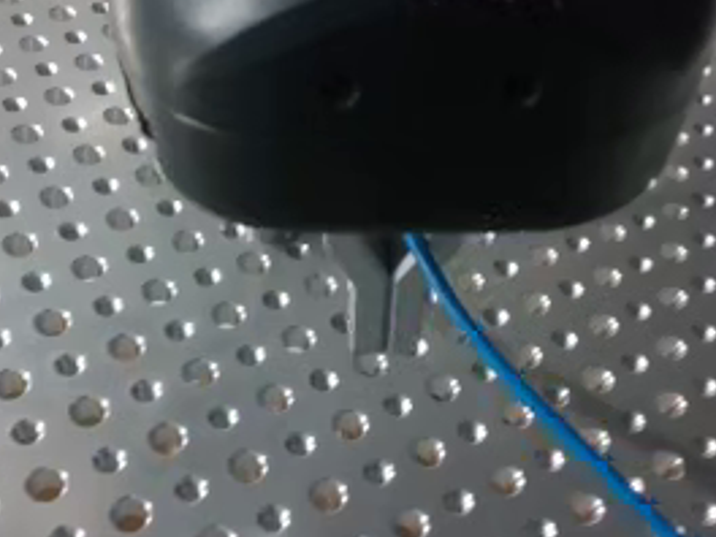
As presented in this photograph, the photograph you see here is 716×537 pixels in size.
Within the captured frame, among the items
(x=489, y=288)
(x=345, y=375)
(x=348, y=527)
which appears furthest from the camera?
(x=489, y=288)

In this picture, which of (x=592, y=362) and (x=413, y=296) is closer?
(x=413, y=296)

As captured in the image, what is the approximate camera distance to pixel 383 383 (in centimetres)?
21.5

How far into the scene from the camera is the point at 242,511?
185 millimetres

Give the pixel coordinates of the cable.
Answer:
(538, 416)

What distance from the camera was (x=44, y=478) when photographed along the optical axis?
7.16 inches

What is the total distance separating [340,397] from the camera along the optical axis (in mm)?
210

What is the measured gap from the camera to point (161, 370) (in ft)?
0.672

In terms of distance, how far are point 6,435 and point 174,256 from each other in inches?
2.64

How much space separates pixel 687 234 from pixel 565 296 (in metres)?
0.057

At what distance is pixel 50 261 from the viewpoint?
220 mm

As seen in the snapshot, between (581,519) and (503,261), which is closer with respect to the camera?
(581,519)

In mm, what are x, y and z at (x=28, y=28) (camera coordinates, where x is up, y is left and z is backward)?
(82, 113, -281)

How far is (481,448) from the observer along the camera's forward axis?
20.7 cm

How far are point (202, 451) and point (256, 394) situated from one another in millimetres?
21

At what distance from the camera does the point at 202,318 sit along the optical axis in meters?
0.217

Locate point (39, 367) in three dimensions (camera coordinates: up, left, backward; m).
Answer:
(-0.024, 0.078, -0.199)

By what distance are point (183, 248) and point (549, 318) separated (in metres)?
0.107
